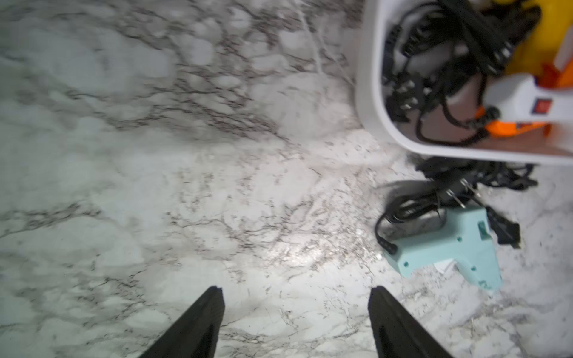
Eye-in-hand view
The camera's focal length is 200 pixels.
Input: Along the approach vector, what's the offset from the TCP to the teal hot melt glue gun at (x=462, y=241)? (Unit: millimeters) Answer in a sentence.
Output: The along-axis distance from the fingertips to the teal hot melt glue gun at (x=462, y=241) works out to 93 millimeters.
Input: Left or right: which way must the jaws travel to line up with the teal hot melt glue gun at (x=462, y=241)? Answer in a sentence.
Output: To center on the teal hot melt glue gun at (x=462, y=241), the arm must translate right.
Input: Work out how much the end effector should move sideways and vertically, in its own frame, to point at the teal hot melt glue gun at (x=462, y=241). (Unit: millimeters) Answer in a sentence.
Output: It's 173 millimeters right and 54 millimeters down in the gripper's frame.
